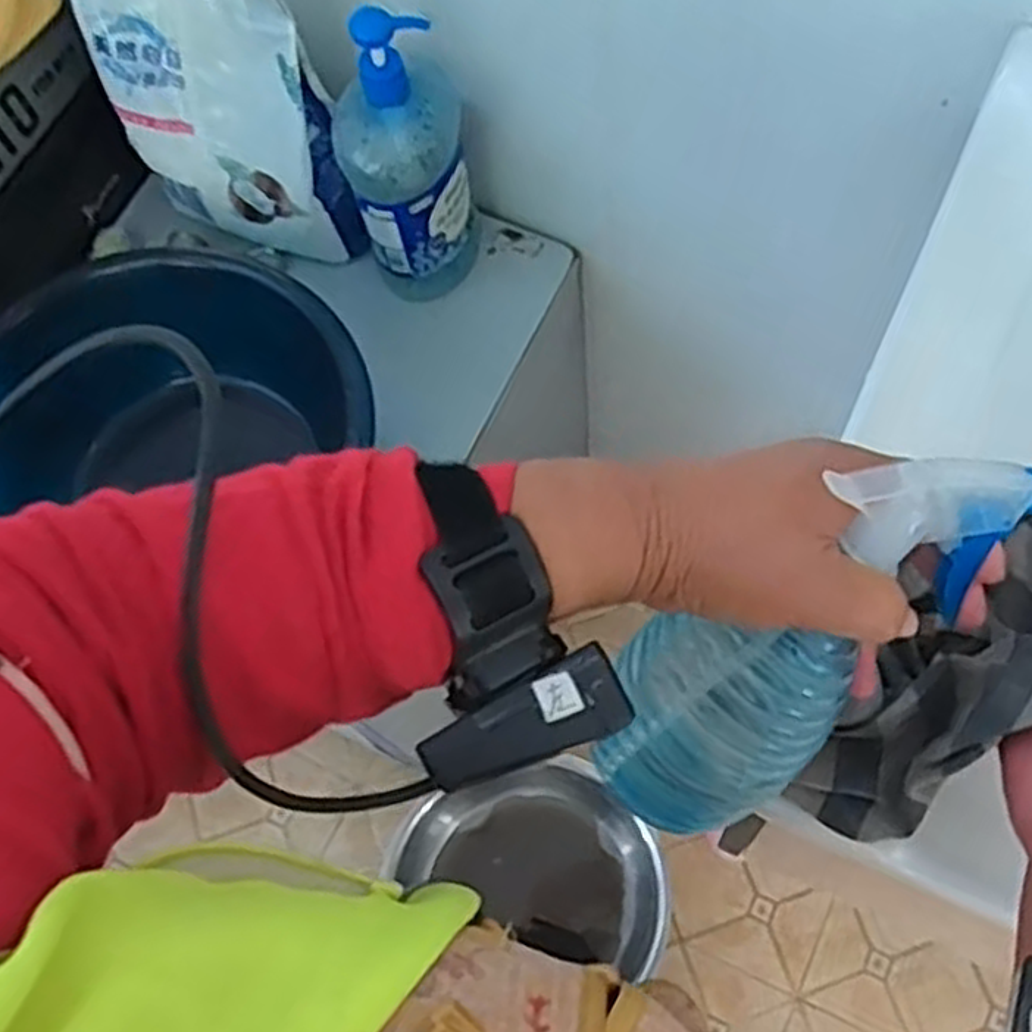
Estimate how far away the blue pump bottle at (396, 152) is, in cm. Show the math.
Endpoints: (379, 6), (423, 299)
Actual size ≈ 24.7 cm
Size in the image = √((423 − 379)² + (299 − 6)²) = 296 px
Focal length ≈ 1000 px
Depth = focal length × actual size / size in the image = 1000 × 24.7 / 296 = 83.4 cm
